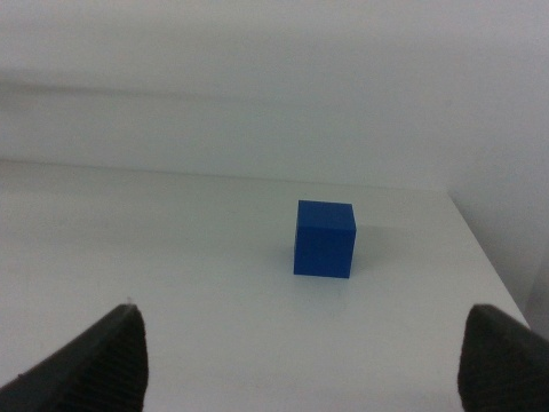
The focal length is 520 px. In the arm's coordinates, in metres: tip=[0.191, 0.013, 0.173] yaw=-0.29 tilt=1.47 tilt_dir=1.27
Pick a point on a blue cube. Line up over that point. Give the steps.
Blue cube: pixel (325, 239)
Spot straight below the gripper: below the image
Error right in the image ≈ 0.047 m
Error up in the image ≈ 0.291 m
Image right, in the arm's axes = (cos(yaw), sin(yaw)) = (cos(-0.29), sin(-0.29)) = (0.958, -0.286)
Image up, in the arm's axes = (-sin(yaw), cos(yaw)) = (0.286, 0.958)
Move = error right × image right + error up × image up = 0.047 × (0.958, -0.286) + 0.291 × (0.286, 0.958) = (0.128, 0.265) m
New position = tip + move = (0.191, 0.013) + (0.128, 0.265) = (0.319, 0.278) m
Length of the move = √(0.128² + 0.265²) = 0.294 m
Lined up before moving (within 0.02 m)? 0.294 ≥ 0.02, so no
